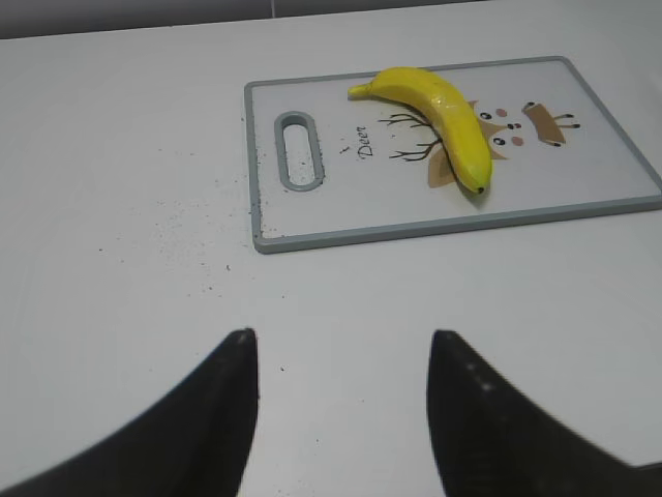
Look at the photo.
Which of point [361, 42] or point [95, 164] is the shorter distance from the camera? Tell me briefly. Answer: Should be point [95, 164].
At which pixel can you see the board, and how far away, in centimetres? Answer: [309, 223], 43 centimeters
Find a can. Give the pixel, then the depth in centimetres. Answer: No can in view, so I can't say.
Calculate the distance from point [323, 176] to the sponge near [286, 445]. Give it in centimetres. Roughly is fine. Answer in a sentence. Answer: I don't see a sponge.
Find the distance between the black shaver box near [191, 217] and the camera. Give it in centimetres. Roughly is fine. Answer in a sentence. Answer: No black shaver box in view, so I can't say.
